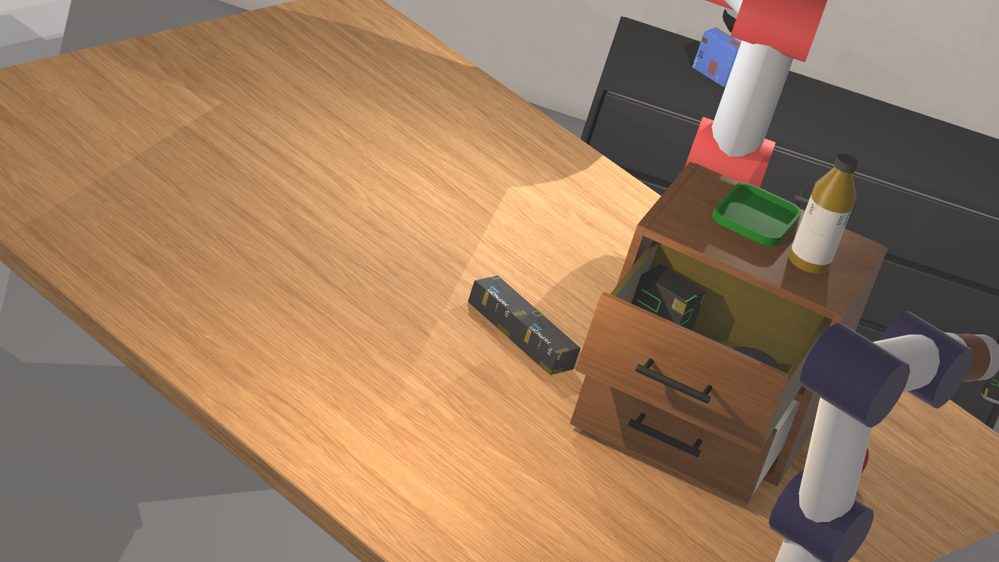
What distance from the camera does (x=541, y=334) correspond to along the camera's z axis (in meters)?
4.642

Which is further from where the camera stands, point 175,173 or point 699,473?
point 175,173

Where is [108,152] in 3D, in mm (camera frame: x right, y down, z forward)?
(-587, -192, 4821)

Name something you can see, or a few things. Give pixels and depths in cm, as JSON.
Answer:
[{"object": "box", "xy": [524, 324], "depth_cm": 465.4}, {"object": "bottle", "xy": [825, 217], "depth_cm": 442.7}]

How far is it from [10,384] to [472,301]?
1396 mm

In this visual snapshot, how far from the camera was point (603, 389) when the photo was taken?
4468mm

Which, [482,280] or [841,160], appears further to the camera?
[482,280]

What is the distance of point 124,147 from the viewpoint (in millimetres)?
4848

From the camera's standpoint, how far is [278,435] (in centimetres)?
432.3

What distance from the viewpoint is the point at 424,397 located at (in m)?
4.495

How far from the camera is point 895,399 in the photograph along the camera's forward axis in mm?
4007

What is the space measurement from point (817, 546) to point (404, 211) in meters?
1.042

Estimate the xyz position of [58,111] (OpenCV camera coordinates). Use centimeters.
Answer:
(-67.1, -25.8, 488.4)

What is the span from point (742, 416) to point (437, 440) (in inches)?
16.86

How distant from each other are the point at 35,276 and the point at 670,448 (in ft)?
3.020

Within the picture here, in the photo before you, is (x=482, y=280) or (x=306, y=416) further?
(x=482, y=280)

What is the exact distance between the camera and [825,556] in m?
4.152

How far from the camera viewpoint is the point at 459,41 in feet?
23.757
